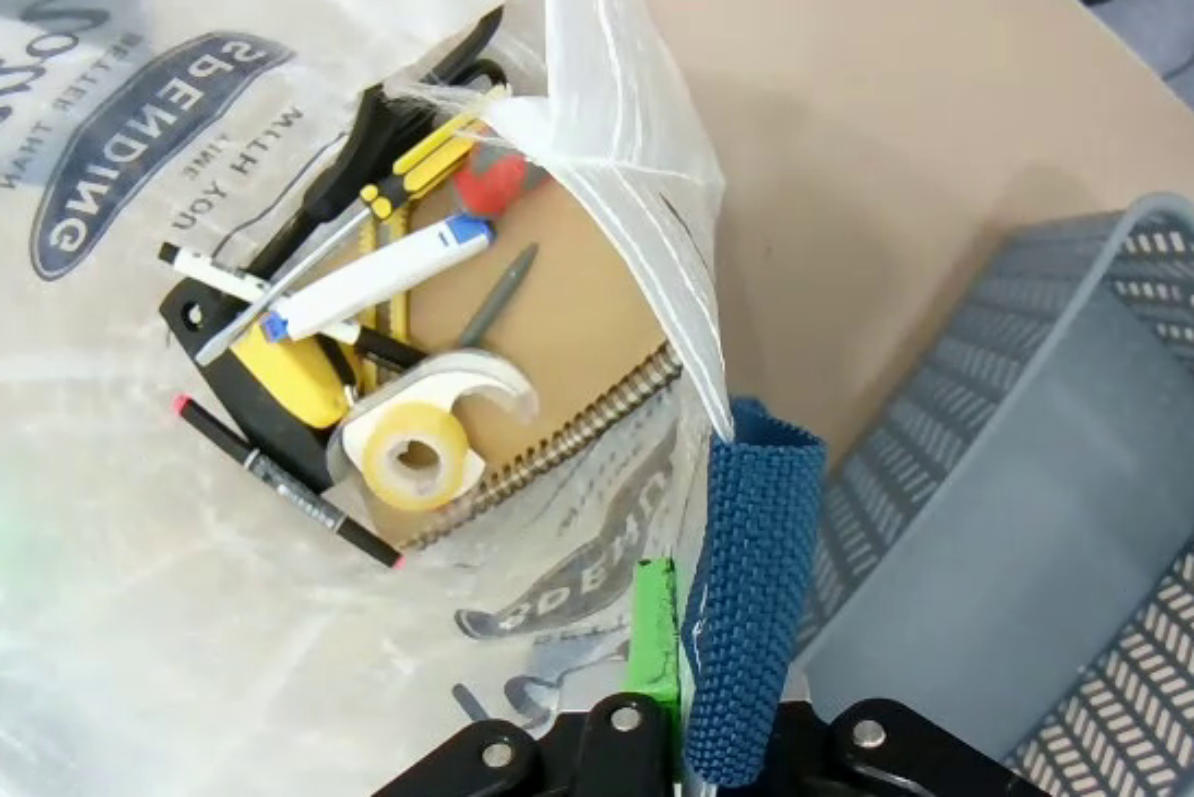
Q: I need the width of the tape roll at (411, 483). Report lengths in centimetres. Number only.
A: 3
Q: What distance separates the tape roll at (411, 483) from the camera? Report lengths in centimetres. Number only.
A: 26
